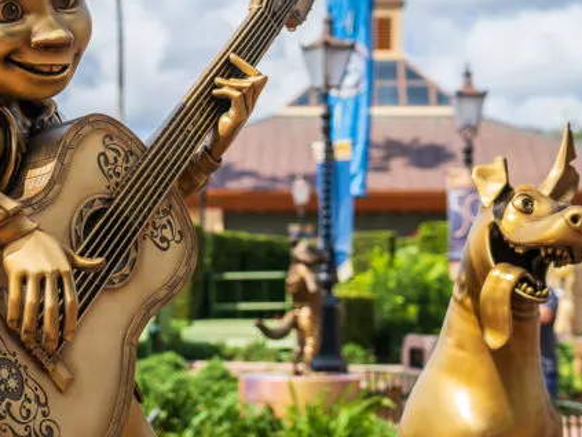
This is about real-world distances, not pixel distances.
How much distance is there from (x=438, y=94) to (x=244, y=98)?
31.8 m

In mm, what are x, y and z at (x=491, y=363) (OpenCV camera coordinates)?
(521, 376, 2937)

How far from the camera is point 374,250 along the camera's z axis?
76.1ft

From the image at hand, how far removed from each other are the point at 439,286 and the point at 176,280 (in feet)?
53.9

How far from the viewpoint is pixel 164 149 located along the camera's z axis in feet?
9.74

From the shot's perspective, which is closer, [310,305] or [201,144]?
[201,144]

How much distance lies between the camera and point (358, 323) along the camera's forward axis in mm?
18192

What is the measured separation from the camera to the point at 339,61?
42.3ft

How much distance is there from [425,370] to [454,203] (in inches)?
453

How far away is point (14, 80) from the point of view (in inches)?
110

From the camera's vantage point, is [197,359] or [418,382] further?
[197,359]

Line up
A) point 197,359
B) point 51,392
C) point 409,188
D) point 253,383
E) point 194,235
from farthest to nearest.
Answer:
point 409,188 > point 197,359 > point 253,383 > point 194,235 > point 51,392

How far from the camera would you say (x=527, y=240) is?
2.80 m

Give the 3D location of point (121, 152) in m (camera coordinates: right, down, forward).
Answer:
(-0.44, -0.17, 2.89)

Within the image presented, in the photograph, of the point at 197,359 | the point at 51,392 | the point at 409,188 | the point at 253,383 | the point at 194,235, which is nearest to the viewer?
the point at 51,392

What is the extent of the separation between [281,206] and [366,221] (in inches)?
108

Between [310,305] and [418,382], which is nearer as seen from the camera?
[418,382]

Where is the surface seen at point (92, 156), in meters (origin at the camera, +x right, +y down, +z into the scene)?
(-0.50, -0.16, 2.80)

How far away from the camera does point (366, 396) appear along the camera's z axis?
11417 mm

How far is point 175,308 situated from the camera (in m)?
21.4

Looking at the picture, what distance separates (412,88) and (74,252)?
32.6 metres

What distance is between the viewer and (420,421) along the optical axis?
301 centimetres

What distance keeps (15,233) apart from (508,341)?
50.9 inches
